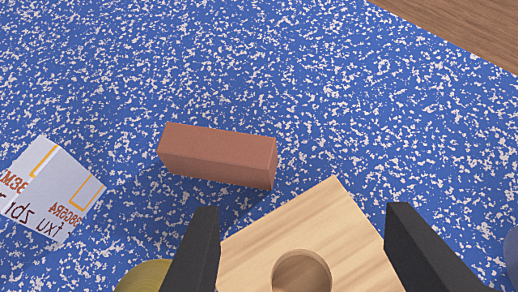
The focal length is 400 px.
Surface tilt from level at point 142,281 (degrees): 24°
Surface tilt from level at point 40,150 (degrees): 0°
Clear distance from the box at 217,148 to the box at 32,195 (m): 0.038 metres
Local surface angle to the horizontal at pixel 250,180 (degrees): 90°
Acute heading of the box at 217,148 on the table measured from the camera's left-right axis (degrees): 12°
